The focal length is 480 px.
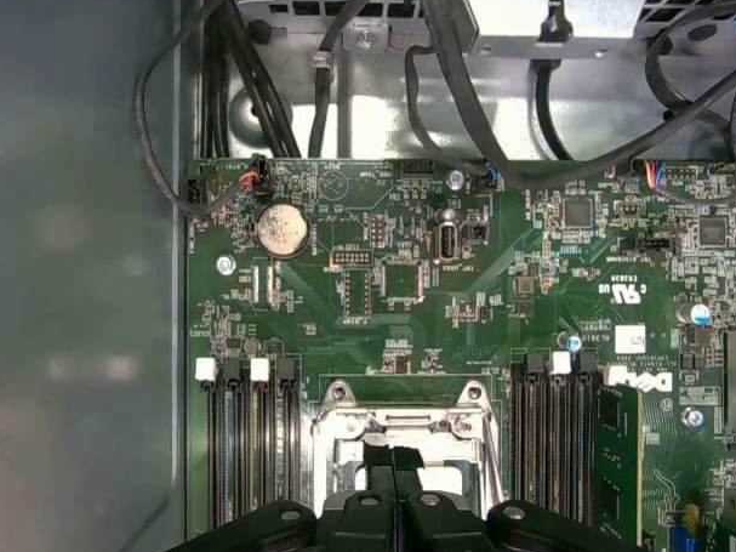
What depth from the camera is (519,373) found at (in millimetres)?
197

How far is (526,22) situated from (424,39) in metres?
0.106

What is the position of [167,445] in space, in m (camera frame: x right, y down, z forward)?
(-0.078, 0.066, 0.184)

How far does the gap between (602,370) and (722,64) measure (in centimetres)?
15.6

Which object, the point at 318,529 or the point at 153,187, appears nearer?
the point at 318,529

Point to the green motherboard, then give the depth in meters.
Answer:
[377, 290], 0.200 meters

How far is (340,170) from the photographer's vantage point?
0.659 feet

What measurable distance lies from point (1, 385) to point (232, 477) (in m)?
0.116

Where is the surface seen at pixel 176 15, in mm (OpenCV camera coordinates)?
(-77, -104, 191)

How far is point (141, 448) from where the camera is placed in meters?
0.161

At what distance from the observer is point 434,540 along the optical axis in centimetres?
9.4

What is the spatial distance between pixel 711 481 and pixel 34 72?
276 mm

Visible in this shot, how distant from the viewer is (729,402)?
20.0 cm

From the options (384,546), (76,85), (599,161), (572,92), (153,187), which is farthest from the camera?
(572,92)

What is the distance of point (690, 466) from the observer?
0.202m

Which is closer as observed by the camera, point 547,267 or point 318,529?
point 318,529

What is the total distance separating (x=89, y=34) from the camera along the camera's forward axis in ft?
0.432

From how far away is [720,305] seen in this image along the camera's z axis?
8.03 inches
